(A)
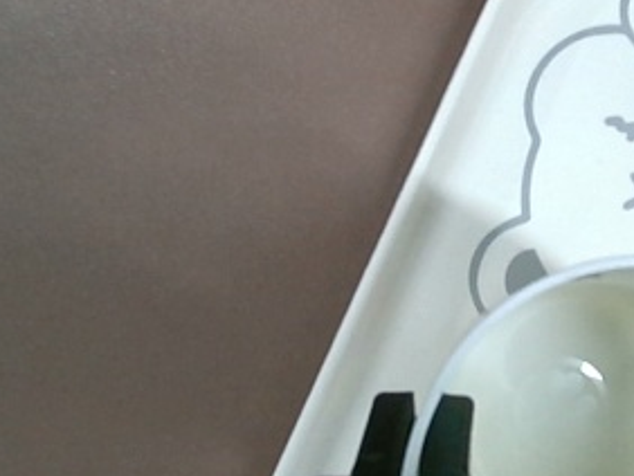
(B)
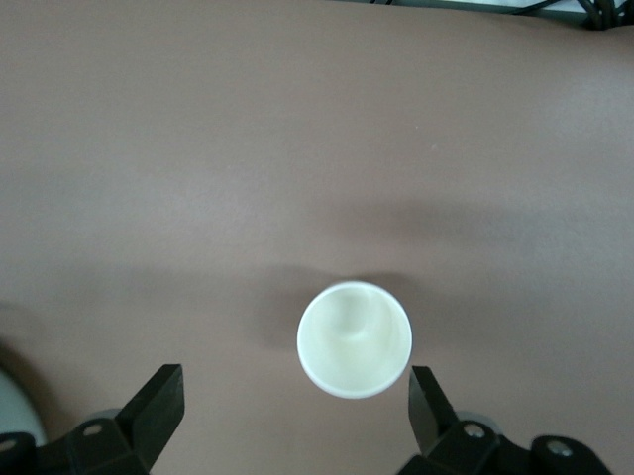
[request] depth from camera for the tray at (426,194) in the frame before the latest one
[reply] Approximately 21.0 cm.
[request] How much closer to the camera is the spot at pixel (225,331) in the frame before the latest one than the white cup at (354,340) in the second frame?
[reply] 11.5 cm.
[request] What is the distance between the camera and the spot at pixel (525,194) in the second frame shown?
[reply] Approximately 32.7 cm.
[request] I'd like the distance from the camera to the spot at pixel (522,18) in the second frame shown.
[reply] Approximately 31.9 cm.
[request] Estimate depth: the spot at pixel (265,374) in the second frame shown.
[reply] Approximately 34.4 cm.
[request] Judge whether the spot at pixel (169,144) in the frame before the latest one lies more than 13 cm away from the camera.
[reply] Yes.
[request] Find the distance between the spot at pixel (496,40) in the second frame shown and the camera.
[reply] Approximately 32.1 cm.
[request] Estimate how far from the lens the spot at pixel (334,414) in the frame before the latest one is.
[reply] Approximately 21.3 cm.
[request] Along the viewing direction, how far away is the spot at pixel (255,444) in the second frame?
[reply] Approximately 34.8 cm.
